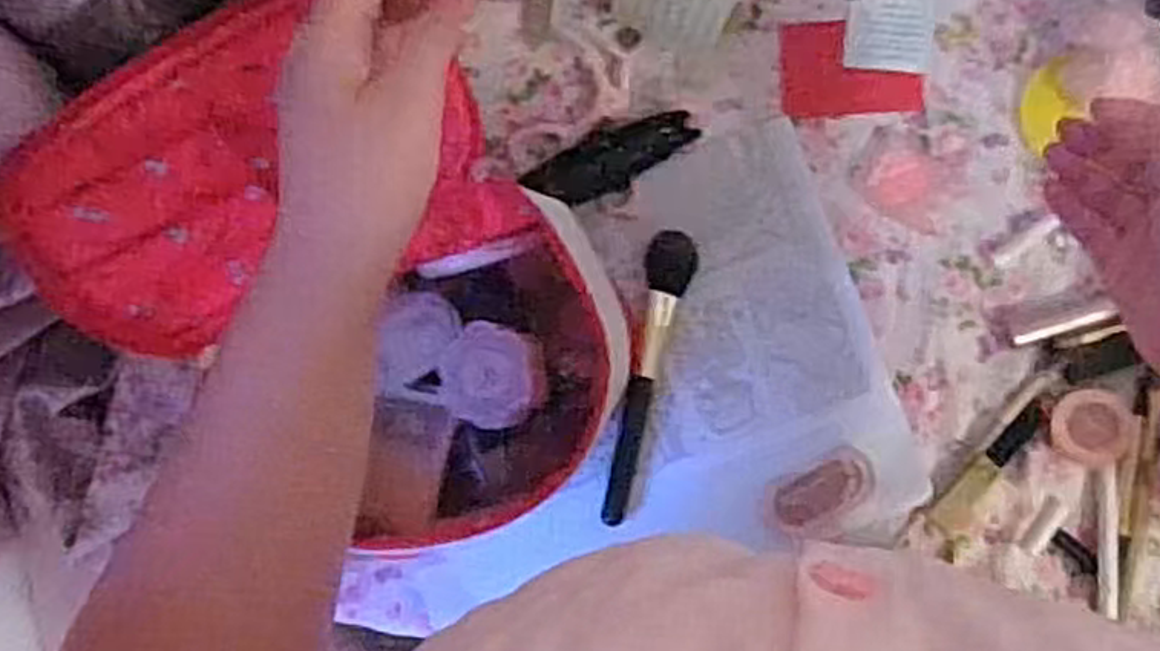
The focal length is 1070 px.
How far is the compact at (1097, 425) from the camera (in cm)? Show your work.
Edge pixels: (1048, 430), (1135, 430)
Physical span ~ 4.9 cm
Span in pixels = 1135 - 1048 = 87 px
Distance = focal length * physical span / span in pixels = 1070 * 4.9 / 87 = 60.3 cm
